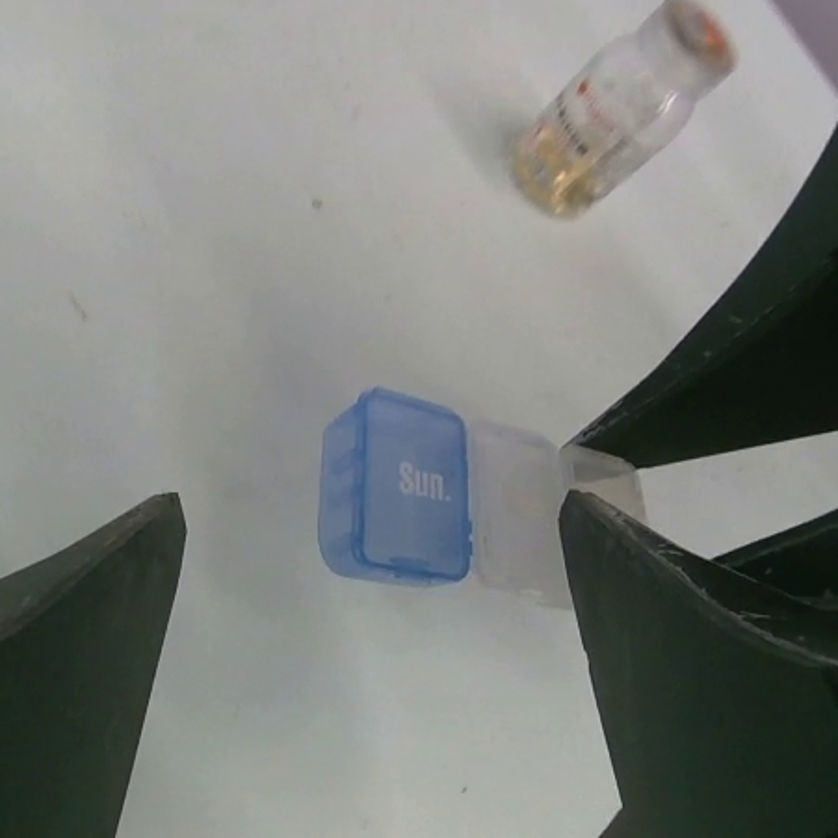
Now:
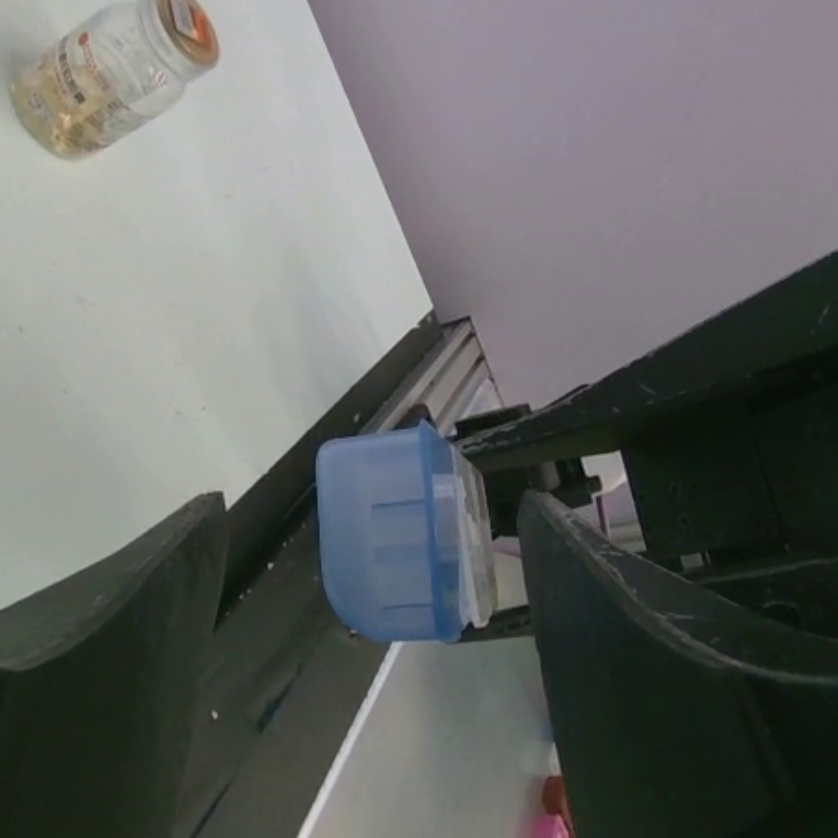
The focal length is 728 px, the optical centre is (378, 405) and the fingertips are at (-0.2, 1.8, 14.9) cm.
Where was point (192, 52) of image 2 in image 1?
[706, 61]
